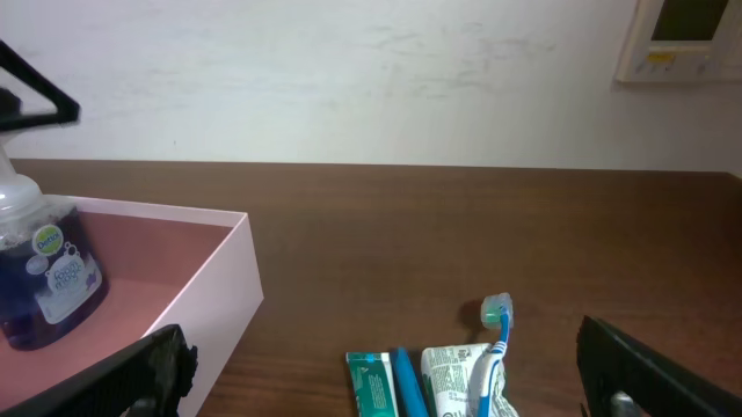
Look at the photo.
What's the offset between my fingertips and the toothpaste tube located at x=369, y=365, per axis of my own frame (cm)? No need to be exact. 0 right / 15 down / 13 forward
